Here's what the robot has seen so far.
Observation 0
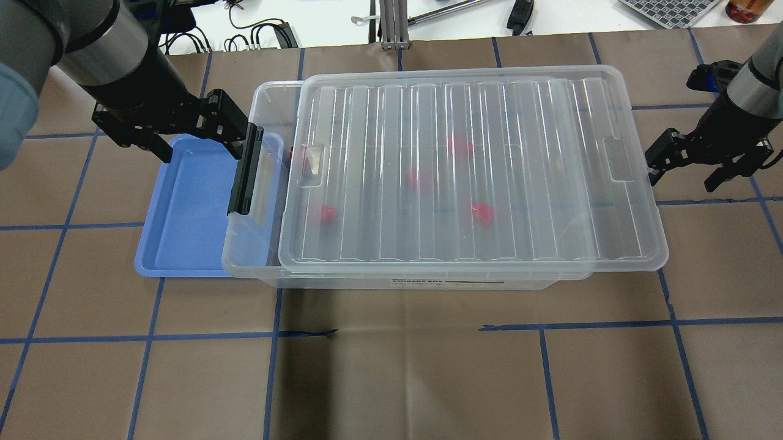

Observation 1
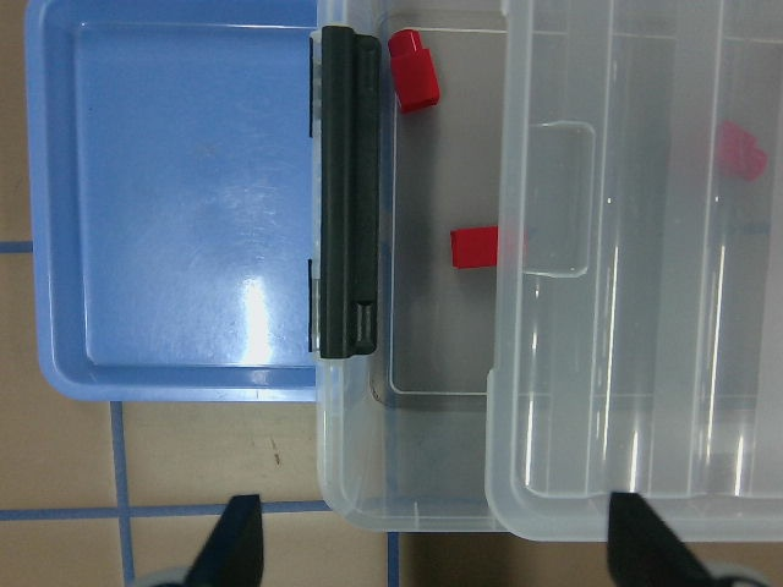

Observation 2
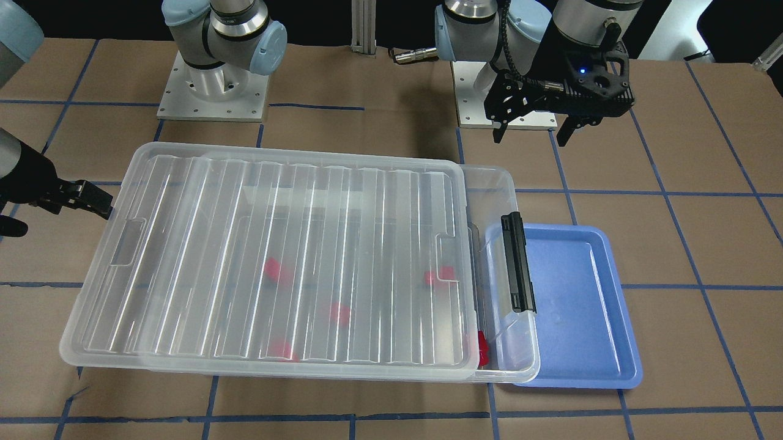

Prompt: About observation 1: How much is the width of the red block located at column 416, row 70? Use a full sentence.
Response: The real width of the red block located at column 416, row 70 is roughly 1.3 in.

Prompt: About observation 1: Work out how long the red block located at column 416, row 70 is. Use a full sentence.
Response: The maximum extent of the red block located at column 416, row 70 is roughly 2.4 in.

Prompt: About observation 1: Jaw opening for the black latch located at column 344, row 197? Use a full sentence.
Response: Width-wise, the black latch located at column 344, row 197 comes in at 1.3 in.

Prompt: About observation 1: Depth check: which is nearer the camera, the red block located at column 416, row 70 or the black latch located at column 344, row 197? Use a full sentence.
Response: Comparing how far the red block located at column 416, row 70 and the black latch located at column 344, row 197 are from the camera, the nearer is the black latch.

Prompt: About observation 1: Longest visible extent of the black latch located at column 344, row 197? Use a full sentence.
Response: The actual length of the black latch located at column 344, row 197 is close to 7.0 in.

